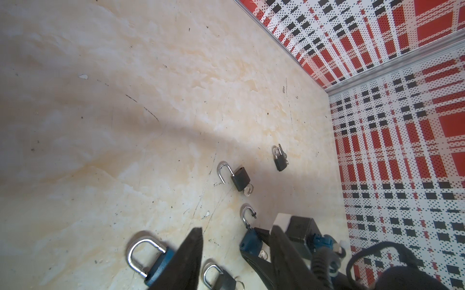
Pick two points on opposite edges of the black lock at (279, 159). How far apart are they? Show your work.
Physical span: about 5.3 cm
Endpoints: (276, 147), (283, 169)
Apparent span = sqrt((283 - 276)^2 + (169 - 147)^2) = 23 px
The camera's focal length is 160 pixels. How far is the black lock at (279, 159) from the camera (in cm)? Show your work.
Depth = focal length * physical span / apparent span = 160 * 5.3 / 23 = 36.9 cm
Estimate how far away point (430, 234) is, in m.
0.509
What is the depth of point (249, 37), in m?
0.420
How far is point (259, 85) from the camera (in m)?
0.407
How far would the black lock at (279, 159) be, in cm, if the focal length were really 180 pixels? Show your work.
Depth = focal length * physical span / apparent span = 180 * 5.3 / 23 = 41.5 cm
